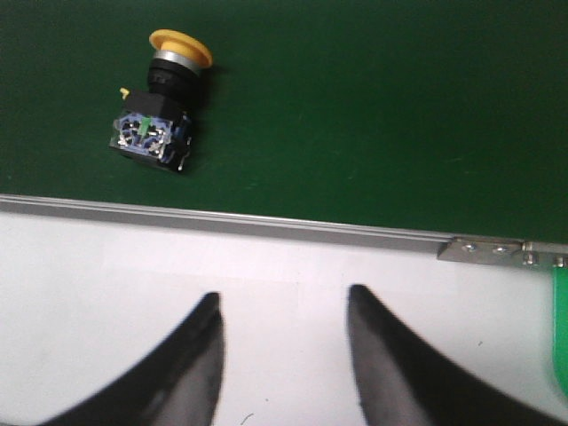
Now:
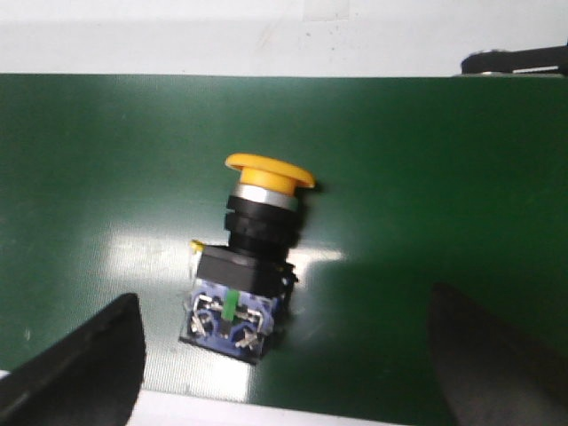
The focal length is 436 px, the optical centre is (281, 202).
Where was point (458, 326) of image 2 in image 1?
on the gripper
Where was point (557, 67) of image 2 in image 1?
out of view
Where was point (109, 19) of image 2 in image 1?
out of view
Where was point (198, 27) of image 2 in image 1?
out of view
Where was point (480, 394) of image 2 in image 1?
on the gripper
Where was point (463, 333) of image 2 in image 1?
on the gripper
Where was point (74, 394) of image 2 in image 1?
on the gripper
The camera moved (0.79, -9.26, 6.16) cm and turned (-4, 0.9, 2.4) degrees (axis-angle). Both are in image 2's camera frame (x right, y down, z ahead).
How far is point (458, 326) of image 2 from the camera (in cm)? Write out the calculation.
In image 1: it moves with the camera, so can't triangulate
Estimated depth ≈ 9.8 cm
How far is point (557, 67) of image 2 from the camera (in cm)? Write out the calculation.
In image 1: out of view, so can't triangulate
Estimated depth ≈ 21.1 cm
